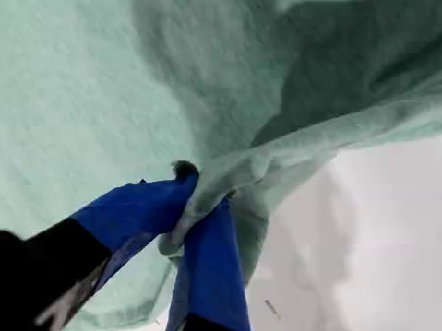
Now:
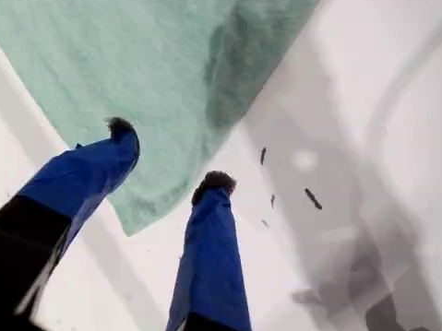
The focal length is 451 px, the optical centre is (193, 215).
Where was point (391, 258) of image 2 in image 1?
out of view
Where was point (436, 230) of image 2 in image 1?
out of view
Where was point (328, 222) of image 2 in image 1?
[287, 329]
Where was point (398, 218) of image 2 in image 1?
out of view
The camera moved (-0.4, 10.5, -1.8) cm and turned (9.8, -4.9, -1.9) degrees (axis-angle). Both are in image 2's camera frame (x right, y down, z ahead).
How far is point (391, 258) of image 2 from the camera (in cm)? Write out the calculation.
Match in image 1: out of view, so can't triangulate
Depth ≈ 24.7 cm
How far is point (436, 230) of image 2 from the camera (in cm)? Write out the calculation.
Match in image 1: out of view, so can't triangulate
Depth ≈ 23.1 cm
